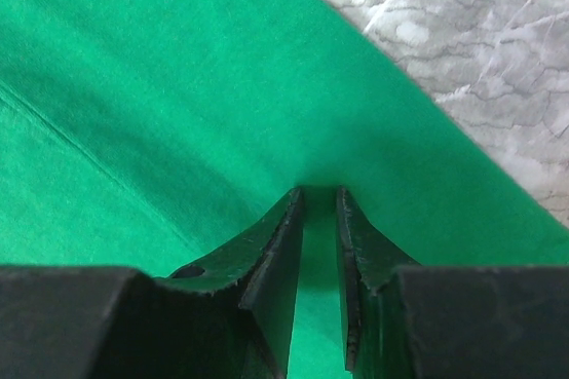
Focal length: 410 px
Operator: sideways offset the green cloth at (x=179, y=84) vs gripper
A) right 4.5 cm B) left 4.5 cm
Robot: B)
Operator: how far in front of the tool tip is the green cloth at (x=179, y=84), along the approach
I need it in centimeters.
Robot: 1.9 cm
